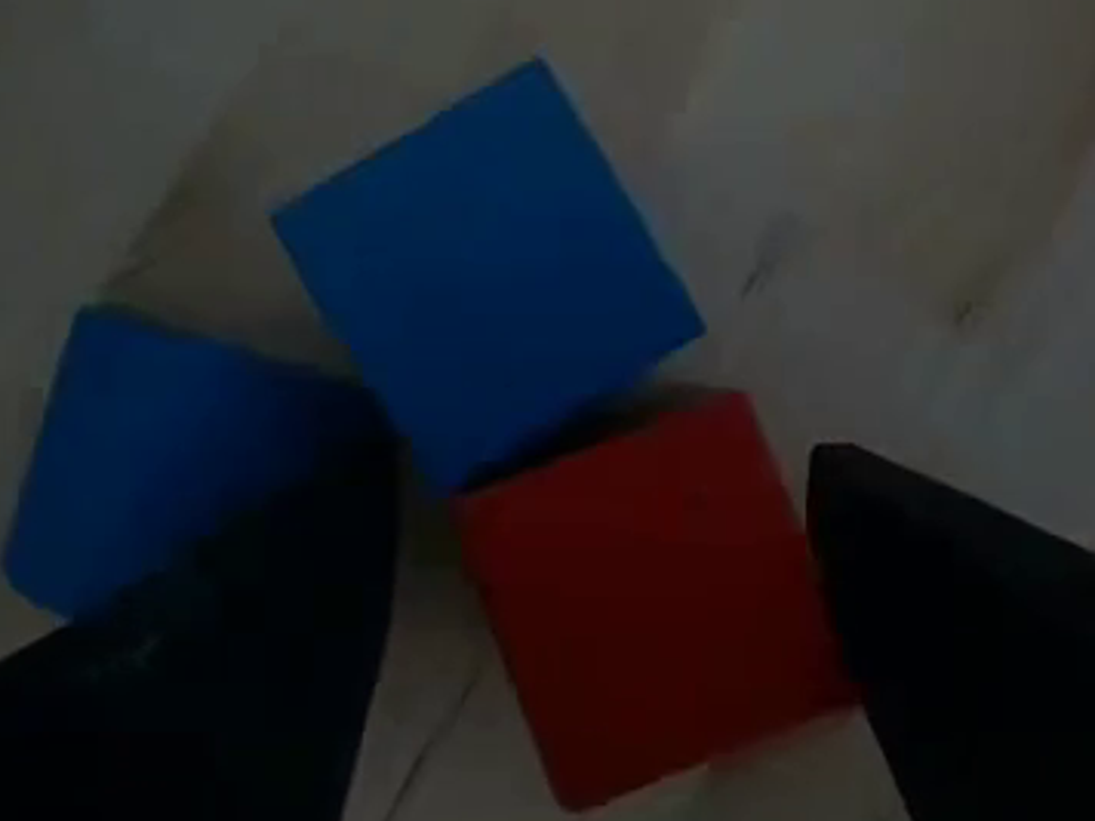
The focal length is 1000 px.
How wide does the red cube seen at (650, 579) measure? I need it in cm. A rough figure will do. about 3 cm
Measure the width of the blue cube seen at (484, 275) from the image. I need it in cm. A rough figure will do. about 3 cm
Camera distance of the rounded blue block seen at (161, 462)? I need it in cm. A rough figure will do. about 11 cm
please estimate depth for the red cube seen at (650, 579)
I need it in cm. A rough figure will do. about 9 cm
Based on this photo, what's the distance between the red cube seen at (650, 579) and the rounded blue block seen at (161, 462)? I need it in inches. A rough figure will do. about 2 in
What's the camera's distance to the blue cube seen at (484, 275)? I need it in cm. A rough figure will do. about 10 cm
